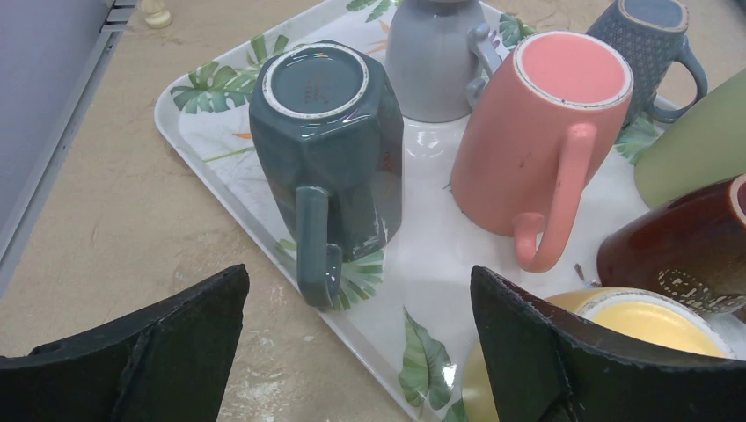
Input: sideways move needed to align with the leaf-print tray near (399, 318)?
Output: right: 2.0 cm
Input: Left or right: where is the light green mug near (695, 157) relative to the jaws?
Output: right
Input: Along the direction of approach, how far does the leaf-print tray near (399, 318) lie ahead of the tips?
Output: around 2.3 cm
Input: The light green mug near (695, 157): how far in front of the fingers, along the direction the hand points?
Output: around 9.8 cm
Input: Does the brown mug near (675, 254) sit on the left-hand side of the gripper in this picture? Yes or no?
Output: no
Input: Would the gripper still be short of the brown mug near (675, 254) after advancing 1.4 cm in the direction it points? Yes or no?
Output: yes
